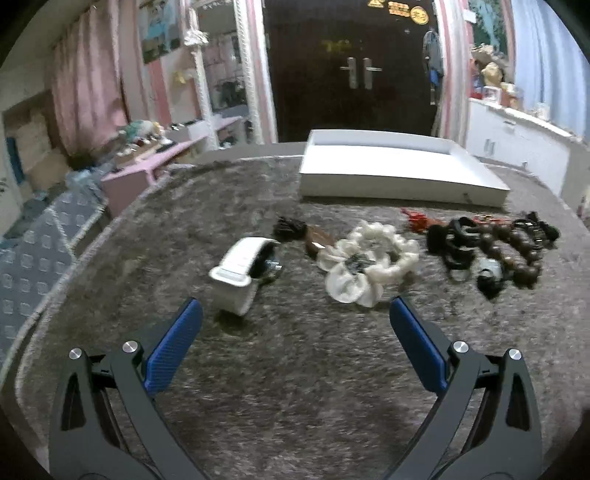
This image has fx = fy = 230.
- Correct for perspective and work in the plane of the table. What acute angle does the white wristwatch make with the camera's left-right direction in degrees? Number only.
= 65
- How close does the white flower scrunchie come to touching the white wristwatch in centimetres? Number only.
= 3.9
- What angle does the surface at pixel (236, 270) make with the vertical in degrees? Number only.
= 79
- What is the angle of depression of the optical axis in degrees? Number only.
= 40
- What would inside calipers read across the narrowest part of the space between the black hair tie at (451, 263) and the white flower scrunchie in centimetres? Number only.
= 4.5
